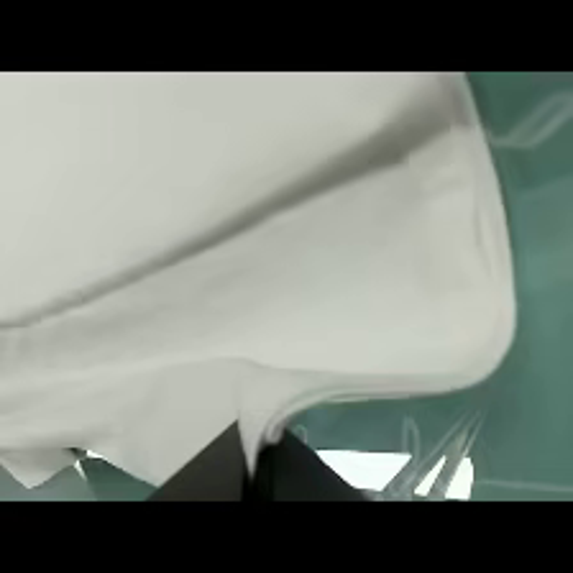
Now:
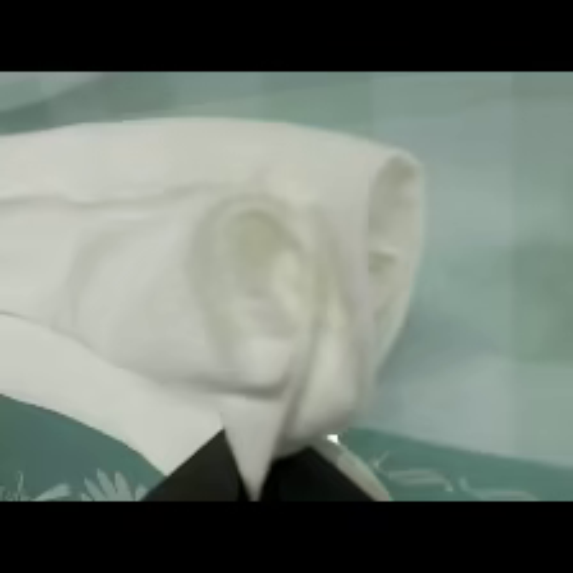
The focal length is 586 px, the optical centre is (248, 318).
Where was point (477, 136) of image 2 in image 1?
out of view
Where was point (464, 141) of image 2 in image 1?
out of view
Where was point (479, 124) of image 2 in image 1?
out of view
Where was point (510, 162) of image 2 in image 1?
out of view
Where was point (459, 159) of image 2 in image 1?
out of view
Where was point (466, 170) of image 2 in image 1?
out of view
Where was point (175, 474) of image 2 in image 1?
on the gripper
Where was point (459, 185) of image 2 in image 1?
out of view
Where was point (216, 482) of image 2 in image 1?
on the gripper
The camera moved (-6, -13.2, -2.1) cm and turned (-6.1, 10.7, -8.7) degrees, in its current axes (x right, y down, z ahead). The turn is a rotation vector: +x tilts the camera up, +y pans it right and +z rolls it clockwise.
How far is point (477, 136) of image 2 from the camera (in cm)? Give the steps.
In image 1: out of view, so can't triangulate
Estimated depth ~ 18.0 cm
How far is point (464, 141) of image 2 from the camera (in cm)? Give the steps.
In image 1: out of view, so can't triangulate
Estimated depth ~ 18.3 cm
